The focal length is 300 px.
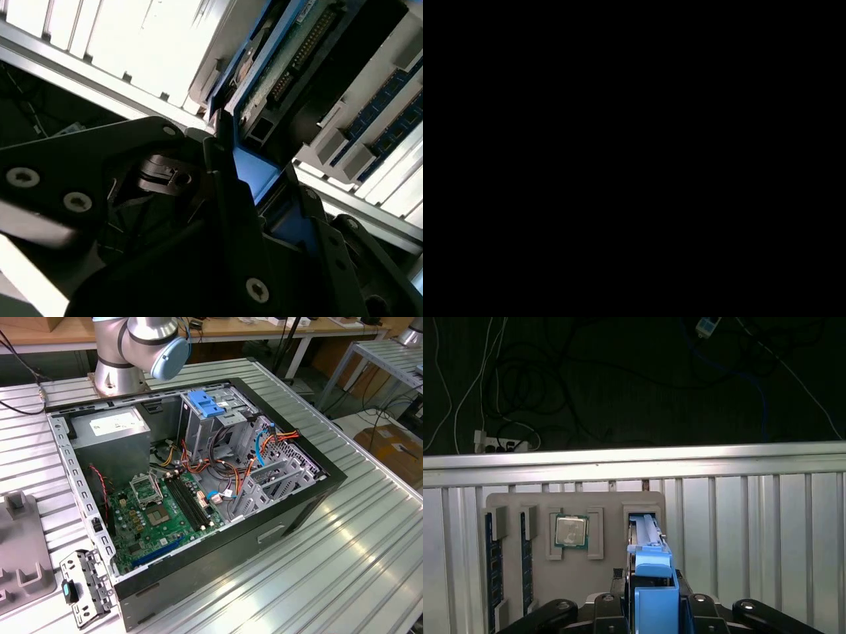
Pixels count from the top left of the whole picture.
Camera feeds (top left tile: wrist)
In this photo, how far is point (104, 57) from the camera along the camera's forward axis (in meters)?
0.293

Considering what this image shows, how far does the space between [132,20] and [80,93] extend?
91mm

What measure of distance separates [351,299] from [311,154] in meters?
0.259

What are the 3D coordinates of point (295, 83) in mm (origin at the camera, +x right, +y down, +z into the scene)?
(32, -29, 116)

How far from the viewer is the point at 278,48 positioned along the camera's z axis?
0.134 meters

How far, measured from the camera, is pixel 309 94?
0.372 ft

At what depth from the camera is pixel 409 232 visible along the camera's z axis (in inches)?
14.74

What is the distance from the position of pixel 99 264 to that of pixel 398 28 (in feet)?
0.981

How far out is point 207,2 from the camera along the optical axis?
265 mm

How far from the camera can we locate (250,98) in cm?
14.4

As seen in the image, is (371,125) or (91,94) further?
(91,94)

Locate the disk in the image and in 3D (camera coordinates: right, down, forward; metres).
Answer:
(302,50), at (0.034, -0.041, 0.113)

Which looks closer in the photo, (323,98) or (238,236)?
(238,236)

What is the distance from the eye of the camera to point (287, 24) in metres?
0.132

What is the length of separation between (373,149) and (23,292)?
1.039 ft

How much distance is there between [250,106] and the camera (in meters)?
0.139

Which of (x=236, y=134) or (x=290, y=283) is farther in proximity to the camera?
(x=236, y=134)

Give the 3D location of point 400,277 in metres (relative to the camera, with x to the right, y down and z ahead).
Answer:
(0.063, 0.039, 0.097)
